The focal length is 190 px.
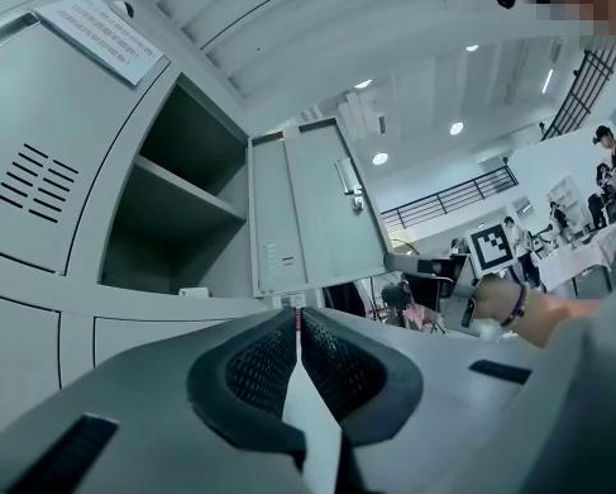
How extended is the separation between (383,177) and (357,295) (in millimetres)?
5384

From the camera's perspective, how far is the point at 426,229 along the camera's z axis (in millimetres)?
5509

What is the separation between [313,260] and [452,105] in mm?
6480

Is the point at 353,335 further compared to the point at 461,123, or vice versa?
the point at 461,123

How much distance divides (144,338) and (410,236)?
6.520 m

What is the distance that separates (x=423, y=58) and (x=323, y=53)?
70.8 cm

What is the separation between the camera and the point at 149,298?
6.56 inches

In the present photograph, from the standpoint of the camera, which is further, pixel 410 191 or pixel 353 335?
pixel 410 191

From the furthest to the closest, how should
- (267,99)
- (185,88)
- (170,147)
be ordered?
(267,99), (170,147), (185,88)

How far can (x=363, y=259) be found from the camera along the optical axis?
34.9 centimetres

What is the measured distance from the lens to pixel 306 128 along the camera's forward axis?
0.458m

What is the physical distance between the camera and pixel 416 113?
12.897 feet

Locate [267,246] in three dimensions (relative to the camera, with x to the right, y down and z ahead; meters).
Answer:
(-0.080, 0.000, 0.376)

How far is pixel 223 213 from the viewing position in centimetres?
39.7

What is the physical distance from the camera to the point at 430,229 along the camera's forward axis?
545.8 centimetres

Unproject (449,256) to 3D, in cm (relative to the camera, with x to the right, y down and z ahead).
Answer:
(20.2, 1.9, 24.3)

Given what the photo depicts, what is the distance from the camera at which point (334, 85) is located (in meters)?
1.010

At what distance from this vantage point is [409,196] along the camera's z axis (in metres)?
5.724

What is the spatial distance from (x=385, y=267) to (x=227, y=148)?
498mm

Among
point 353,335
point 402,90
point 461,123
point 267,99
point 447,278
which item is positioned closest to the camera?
point 353,335

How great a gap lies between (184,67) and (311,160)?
36.7cm

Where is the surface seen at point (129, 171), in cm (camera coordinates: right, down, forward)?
(-21.4, -8.2, 16.3)

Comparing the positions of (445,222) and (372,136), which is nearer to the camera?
(372,136)
